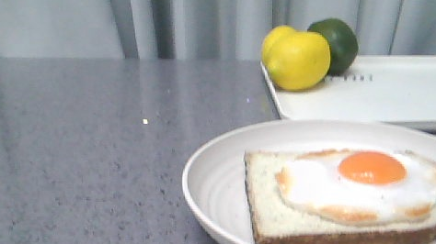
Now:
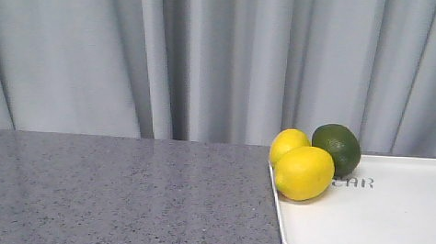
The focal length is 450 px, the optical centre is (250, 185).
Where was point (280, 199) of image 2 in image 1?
[275, 90]
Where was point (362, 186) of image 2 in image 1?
[361, 80]
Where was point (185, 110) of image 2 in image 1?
[170, 29]
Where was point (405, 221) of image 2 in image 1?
[409, 100]
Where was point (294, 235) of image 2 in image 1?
[293, 113]
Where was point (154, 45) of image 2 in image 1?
out of view
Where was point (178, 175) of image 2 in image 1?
[167, 82]
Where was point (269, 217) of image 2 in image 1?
[266, 104]
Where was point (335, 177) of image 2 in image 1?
[331, 72]
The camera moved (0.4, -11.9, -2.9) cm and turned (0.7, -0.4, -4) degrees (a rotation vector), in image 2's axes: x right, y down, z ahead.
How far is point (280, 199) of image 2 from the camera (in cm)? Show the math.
Same point in image 1: (275, 90)
Lens distortion: small
Without the rotation = (275, 90) rotated by (-0.7, 0.4, 4) degrees = (284, 98)
Parallax in y = 98 - 199 = -101 px
Pixels from centre = 98 - 185 = -87 px
Depth = (focal length × move down - pixels from centre × move ahead) / parallax = (450 × (-11.9) - (-87) × (-2.9)) / (-101) = (-5355 - 252.3) / (-101) = -5607.3 / (-101) = 55.5 cm
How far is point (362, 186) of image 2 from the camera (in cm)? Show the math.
Same point in image 1: (361, 80)
Lens distortion: small
Without the rotation = (361, 80) rotated by (-0.7, 0.4, 4) degrees = (371, 94)
Parallax in y = 94 - 186 = -92 px
Pixels from centre = 94 - 185 = -91 px
Depth = (focal length × move down - pixels from centre × move ahead) / parallax = (450 × (-11.9) - (-91) × (-2.9)) / (-92) = (-5355 - 263.9) / (-92) = -5618.9 / (-92) = 61.1 cm
